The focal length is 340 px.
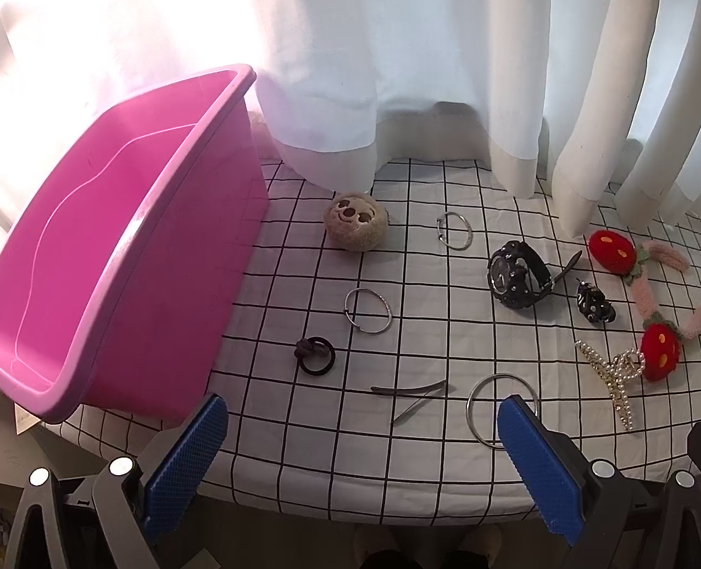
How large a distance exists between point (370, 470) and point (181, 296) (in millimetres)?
216

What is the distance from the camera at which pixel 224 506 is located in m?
0.88

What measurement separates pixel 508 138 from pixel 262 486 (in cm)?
44.3

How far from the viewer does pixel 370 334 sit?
325mm

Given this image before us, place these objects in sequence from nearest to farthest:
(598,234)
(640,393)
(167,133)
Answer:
1. (640,393)
2. (598,234)
3. (167,133)

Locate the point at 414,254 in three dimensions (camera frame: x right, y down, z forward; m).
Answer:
(0.070, -0.033, 0.366)

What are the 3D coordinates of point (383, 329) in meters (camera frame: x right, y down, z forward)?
(0.032, 0.044, 0.325)

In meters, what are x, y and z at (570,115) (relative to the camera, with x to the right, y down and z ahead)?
(0.250, -0.200, 0.293)

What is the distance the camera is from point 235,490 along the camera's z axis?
26.0 centimetres

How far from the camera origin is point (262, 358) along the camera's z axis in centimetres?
32.4

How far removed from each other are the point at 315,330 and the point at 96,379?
0.21 metres

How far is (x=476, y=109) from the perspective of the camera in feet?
1.22

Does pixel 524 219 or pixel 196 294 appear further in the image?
pixel 524 219

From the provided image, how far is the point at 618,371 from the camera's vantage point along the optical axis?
0.25 m

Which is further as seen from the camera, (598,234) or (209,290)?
(598,234)

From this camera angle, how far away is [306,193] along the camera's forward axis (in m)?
0.43

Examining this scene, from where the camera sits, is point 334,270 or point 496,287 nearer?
point 496,287

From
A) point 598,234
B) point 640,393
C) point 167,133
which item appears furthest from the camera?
point 167,133

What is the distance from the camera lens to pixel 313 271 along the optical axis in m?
0.37

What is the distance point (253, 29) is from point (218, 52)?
0.12 m

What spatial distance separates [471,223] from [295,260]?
0.21 metres

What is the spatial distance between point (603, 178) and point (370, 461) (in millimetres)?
369

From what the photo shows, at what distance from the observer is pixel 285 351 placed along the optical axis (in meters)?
0.33
